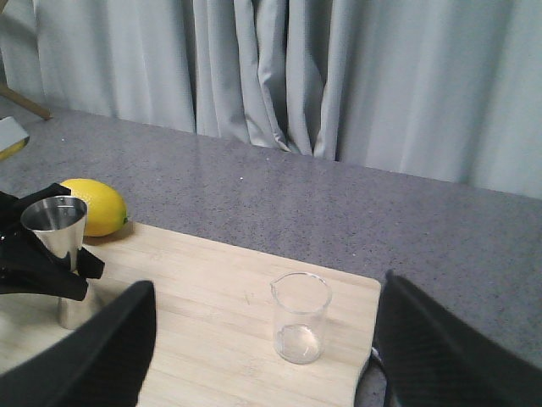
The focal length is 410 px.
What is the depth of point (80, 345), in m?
0.080
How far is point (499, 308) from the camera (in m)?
0.435
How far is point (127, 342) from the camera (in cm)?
9.4
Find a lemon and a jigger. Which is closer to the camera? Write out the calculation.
Lemon: pixel (106, 216), depth ~ 45.8 cm
Jigger: pixel (57, 218), depth ~ 35.2 cm
Compare the depths: 35.2 < 45.8
Closer to the camera: jigger
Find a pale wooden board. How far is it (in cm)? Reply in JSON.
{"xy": [215, 358], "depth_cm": 34.6}
